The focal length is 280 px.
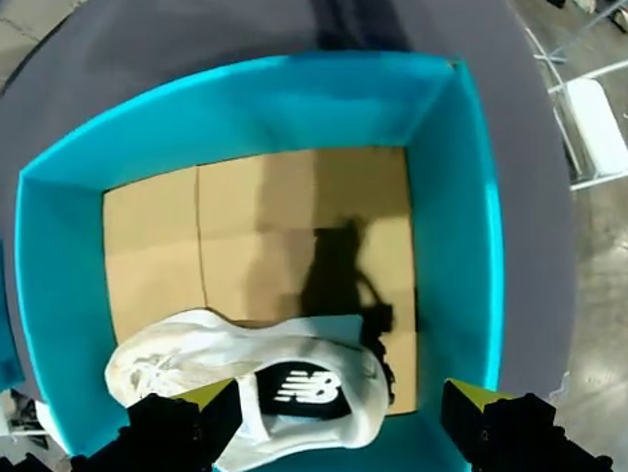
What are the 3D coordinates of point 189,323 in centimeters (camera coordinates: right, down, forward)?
(-12.0, 7.9, 24.2)

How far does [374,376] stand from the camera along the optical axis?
173 mm

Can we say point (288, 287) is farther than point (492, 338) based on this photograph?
Yes

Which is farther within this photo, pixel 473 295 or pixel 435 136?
pixel 435 136

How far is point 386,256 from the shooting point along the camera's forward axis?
0.263 m

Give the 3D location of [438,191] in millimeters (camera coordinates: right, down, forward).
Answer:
(91, -36, 195)

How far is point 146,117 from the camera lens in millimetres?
162

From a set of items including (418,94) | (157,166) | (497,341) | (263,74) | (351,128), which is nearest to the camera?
(497,341)

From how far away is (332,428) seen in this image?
0.182 m

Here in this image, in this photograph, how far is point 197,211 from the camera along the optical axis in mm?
279

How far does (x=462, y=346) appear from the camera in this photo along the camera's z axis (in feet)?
0.517

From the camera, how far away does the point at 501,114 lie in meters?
0.263

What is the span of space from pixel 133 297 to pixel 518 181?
464 mm

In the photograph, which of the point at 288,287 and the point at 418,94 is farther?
the point at 288,287

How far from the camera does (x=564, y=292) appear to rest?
250 millimetres

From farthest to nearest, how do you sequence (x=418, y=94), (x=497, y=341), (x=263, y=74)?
(x=418, y=94)
(x=263, y=74)
(x=497, y=341)

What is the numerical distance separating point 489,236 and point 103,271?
386 mm

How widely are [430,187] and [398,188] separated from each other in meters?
0.057

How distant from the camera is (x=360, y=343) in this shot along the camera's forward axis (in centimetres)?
21.4

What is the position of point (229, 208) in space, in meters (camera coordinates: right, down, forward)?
(-0.085, -0.029, 0.276)

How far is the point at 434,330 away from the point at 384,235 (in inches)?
3.95

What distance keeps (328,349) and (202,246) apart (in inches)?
6.64

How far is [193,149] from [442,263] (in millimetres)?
234
